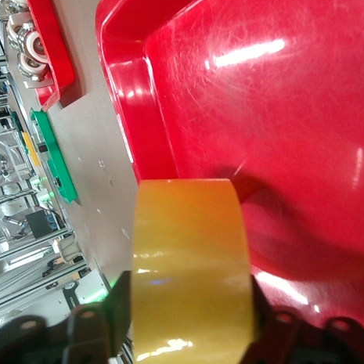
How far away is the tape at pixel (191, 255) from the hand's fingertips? About 53 millimeters.
